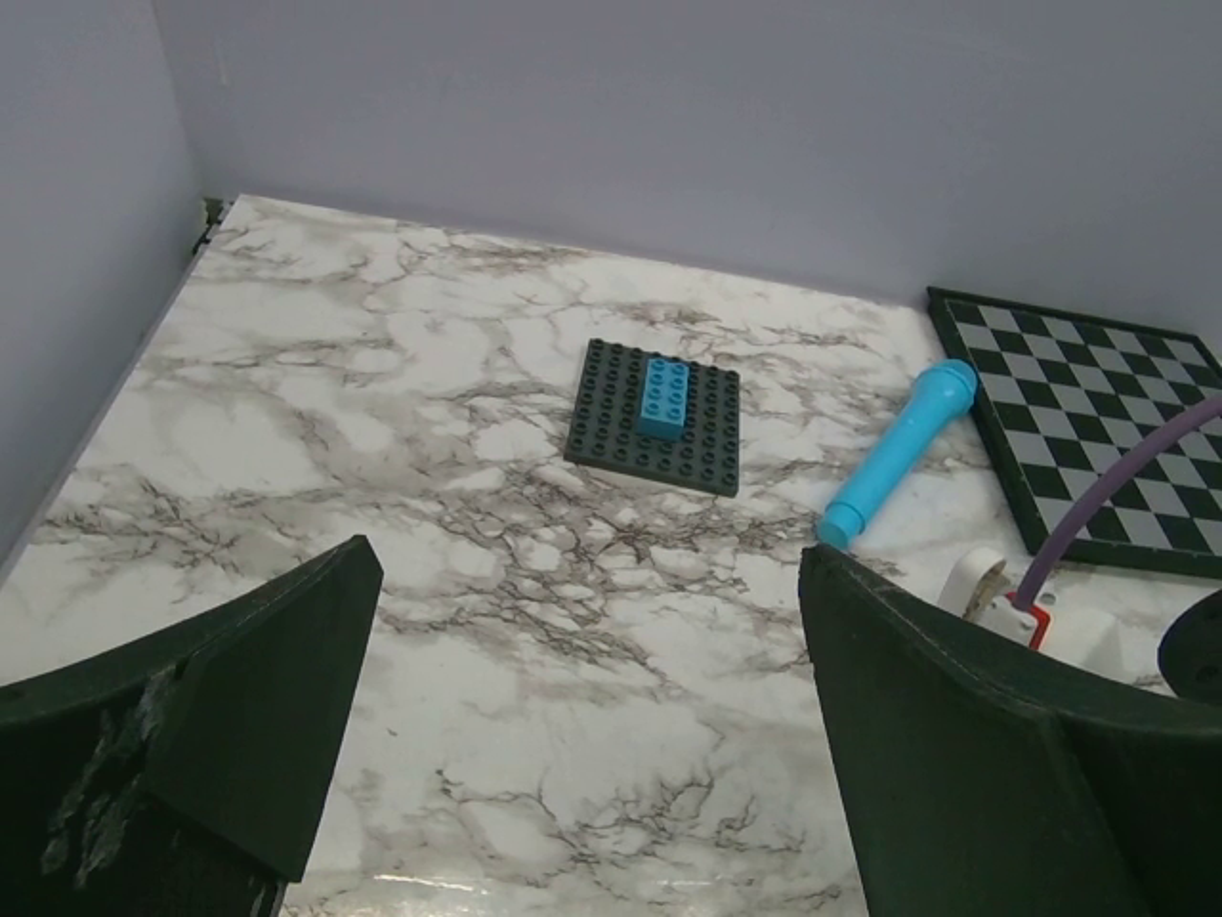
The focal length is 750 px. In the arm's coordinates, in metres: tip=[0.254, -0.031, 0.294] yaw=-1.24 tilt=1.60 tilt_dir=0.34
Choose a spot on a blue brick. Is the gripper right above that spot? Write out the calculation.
Blue brick: pixel (663, 402)
Spot straight below the gripper: (485, 891)
Offset right in the image ≈ 0.089 m
Offset up in the image ≈ 0.317 m
Image right, in the arm's axes = (cos(yaw), sin(yaw)) = (cos(-1.24), sin(-1.24)) = (0.325, -0.946)
Image up, in the arm's axes = (-sin(yaw), cos(yaw)) = (0.946, 0.325)
Move = offset right × image right + offset up × image up = 0.089 × (0.325, -0.946) + 0.317 × (0.946, 0.325) = (0.329, 0.019) m
Target = tip + move = (0.254, -0.031) + (0.329, 0.019) = (0.583, -0.012) m
Distance to move = √(0.329² + 0.019²) = 0.330 m
Lined up (within 0.02 m)? 0.330 ≥ 0.02, so no
